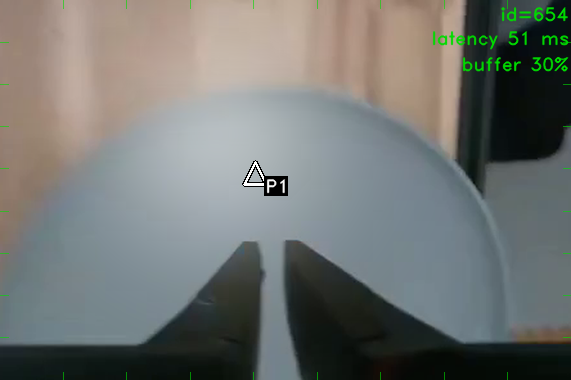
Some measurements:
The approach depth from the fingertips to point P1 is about 10cm.
